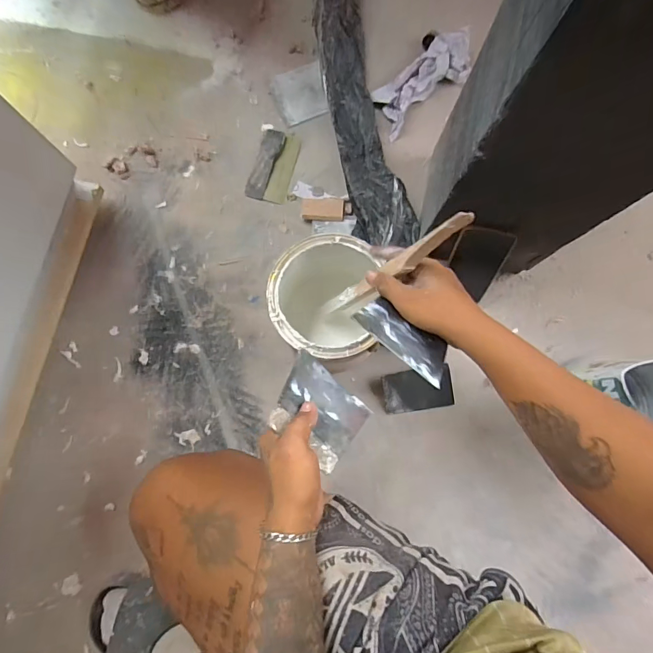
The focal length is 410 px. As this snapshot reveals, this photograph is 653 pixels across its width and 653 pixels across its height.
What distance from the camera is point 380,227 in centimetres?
71.5

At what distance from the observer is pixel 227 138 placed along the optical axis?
0.818 meters

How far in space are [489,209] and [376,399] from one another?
359 mm

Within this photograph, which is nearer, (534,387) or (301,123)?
(534,387)

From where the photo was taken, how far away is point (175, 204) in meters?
0.790

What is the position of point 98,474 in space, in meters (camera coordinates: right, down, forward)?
(-0.390, 0.253, 0.702)

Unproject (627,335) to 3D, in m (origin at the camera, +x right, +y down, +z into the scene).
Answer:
(0.584, 0.017, 0.798)

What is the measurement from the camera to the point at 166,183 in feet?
2.629

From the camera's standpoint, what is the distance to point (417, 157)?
0.823 metres

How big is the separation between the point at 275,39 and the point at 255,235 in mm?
445

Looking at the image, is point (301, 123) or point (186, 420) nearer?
point (186, 420)

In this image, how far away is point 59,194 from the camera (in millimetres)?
656

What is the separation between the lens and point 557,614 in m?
0.685

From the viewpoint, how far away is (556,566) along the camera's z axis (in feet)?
2.263

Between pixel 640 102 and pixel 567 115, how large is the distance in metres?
0.085

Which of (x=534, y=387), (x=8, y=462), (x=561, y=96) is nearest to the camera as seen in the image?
(x=534, y=387)

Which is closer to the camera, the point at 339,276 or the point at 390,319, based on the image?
the point at 390,319

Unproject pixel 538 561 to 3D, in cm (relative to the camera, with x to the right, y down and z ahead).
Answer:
(35.8, 39.6, 69.5)

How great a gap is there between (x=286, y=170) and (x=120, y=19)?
0.500 m

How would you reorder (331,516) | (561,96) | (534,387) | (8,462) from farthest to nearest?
(8,462) → (561,96) → (331,516) → (534,387)

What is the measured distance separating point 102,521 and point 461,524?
606 millimetres

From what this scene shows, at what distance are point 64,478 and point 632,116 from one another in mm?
956

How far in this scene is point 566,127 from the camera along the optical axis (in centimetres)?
51.7
